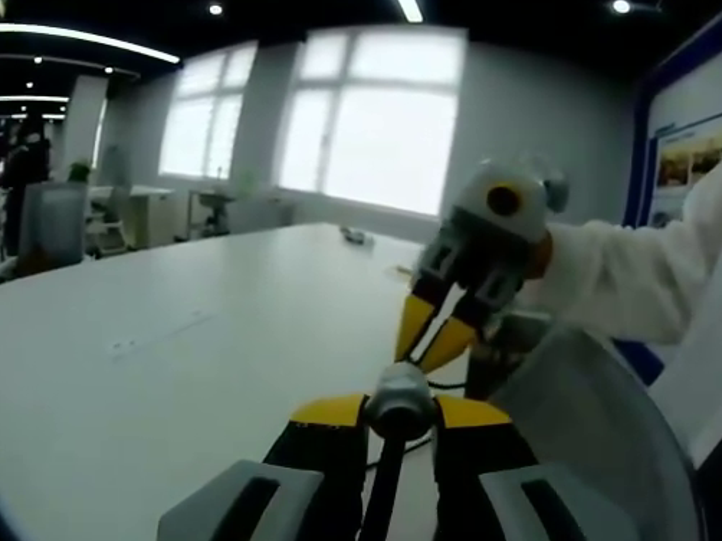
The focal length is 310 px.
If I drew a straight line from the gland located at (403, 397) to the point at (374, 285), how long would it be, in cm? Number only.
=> 99
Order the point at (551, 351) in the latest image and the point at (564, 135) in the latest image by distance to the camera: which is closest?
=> point at (551, 351) in the latest image
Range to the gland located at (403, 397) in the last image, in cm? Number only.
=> 9
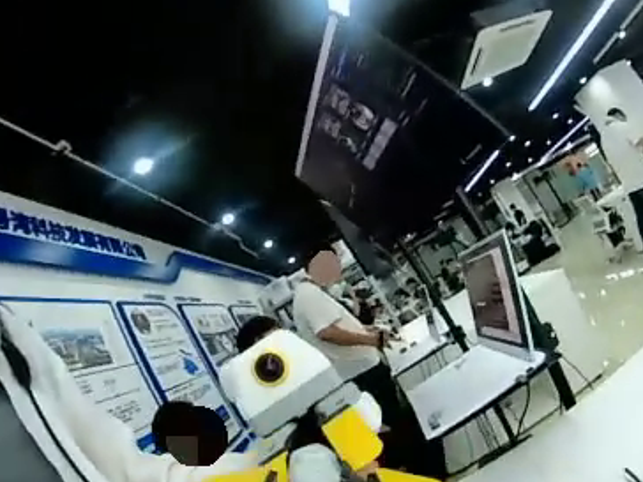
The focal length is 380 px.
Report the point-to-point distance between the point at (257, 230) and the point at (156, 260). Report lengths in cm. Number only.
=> 199
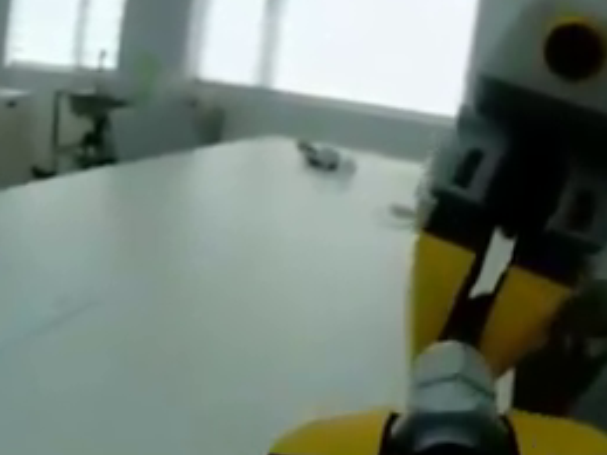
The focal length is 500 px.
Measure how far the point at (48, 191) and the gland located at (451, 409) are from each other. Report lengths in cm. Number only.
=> 126
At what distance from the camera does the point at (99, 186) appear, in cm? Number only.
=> 124
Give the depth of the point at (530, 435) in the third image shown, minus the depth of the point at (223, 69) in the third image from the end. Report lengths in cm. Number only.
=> -282
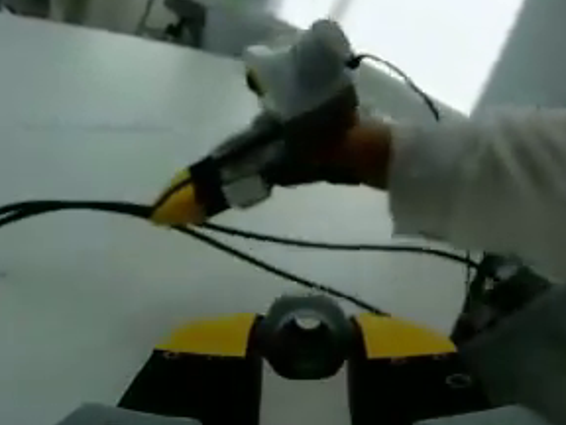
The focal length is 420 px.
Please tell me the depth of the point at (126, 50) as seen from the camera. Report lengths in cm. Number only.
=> 104
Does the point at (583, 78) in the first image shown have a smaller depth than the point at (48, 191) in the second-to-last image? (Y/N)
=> N
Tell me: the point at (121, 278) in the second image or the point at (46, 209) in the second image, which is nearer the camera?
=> point at (46, 209) in the second image
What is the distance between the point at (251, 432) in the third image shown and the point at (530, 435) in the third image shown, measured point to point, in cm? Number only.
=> 43
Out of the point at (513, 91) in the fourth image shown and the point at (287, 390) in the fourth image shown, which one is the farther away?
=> point at (513, 91) in the fourth image shown
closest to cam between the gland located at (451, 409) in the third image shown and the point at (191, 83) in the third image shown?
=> gland located at (451, 409) in the third image shown
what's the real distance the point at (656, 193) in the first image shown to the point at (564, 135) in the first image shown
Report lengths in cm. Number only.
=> 90
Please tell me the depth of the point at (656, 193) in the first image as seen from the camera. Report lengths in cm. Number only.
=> 128
